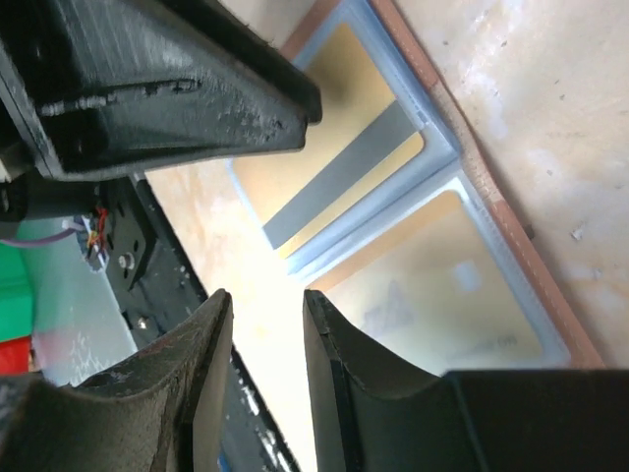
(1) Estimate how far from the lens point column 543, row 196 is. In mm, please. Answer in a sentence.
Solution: Its depth is about 124 mm.
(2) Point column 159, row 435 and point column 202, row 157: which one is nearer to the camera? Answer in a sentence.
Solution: Point column 159, row 435 is nearer the lens.
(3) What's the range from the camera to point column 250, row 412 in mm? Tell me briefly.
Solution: About 246 mm.
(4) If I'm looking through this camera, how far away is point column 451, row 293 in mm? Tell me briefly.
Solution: About 148 mm.
